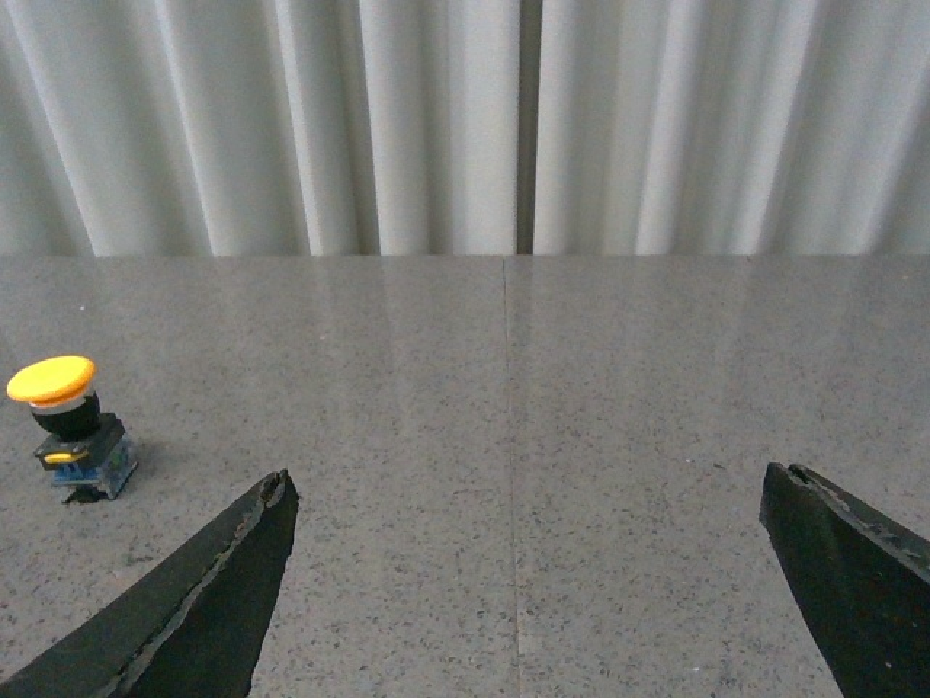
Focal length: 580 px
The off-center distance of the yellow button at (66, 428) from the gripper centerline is 8.5 inches to the left.
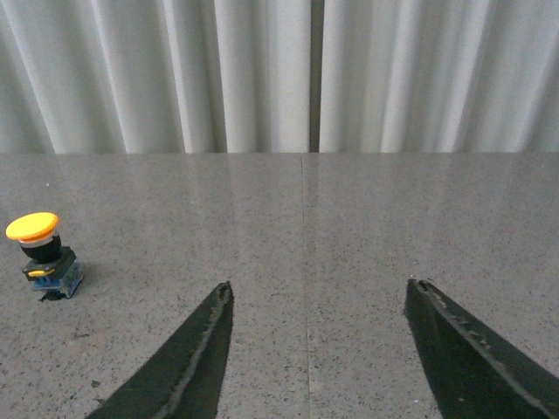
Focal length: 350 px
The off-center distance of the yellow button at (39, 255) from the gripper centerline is 8.5 inches to the left.
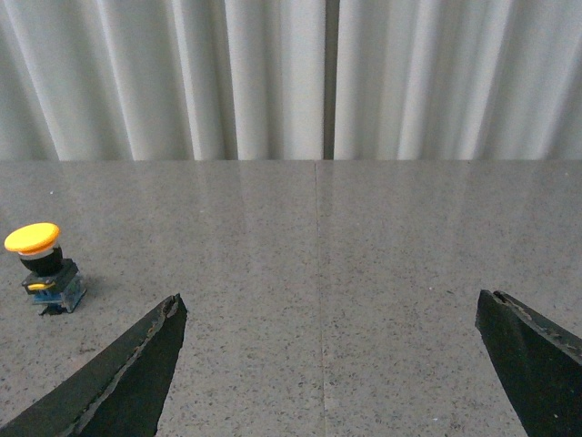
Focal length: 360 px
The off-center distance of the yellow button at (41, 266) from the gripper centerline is 8.5 inches to the left.
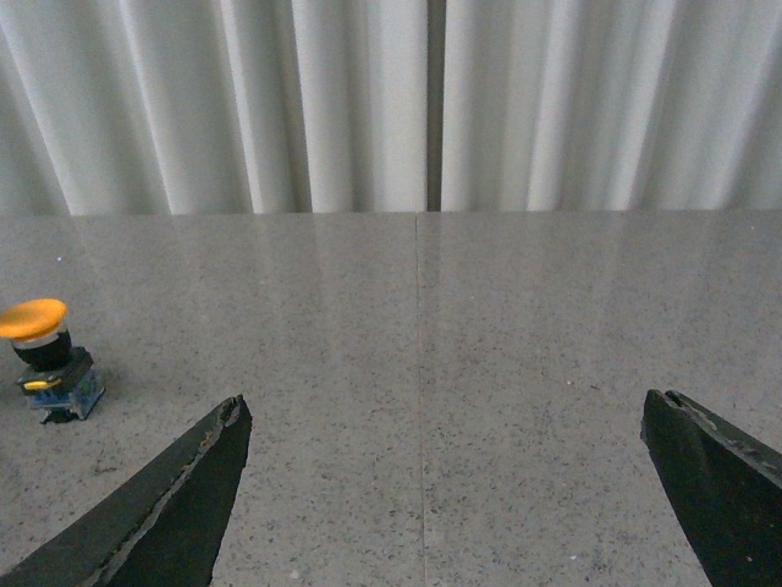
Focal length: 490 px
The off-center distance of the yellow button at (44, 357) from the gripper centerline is 8.7 inches to the left.
